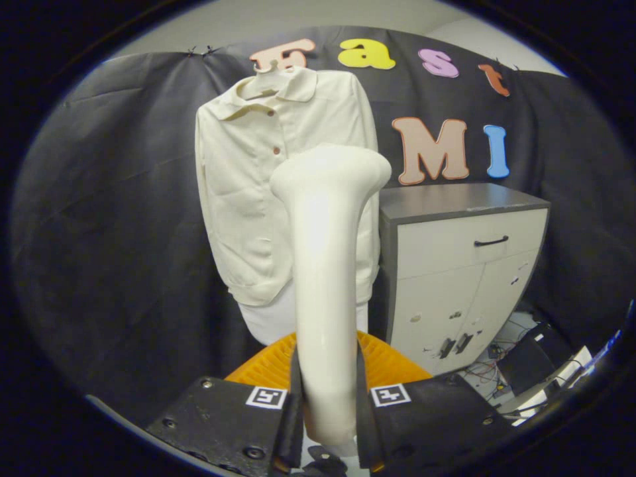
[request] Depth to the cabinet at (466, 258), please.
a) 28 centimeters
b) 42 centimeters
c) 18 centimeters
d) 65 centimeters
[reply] b) 42 centimeters
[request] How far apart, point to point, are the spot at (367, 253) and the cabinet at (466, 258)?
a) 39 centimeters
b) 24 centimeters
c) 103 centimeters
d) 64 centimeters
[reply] b) 24 centimeters
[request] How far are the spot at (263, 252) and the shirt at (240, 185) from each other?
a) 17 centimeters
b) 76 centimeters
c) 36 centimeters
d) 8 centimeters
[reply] a) 17 centimeters
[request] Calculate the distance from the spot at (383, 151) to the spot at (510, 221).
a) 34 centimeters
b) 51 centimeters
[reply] b) 51 centimeters
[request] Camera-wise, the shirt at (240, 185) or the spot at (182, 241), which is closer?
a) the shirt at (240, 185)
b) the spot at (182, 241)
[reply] a) the shirt at (240, 185)
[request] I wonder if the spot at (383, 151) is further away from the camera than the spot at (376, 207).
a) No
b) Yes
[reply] b) Yes
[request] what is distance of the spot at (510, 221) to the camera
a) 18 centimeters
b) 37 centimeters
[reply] b) 37 centimeters
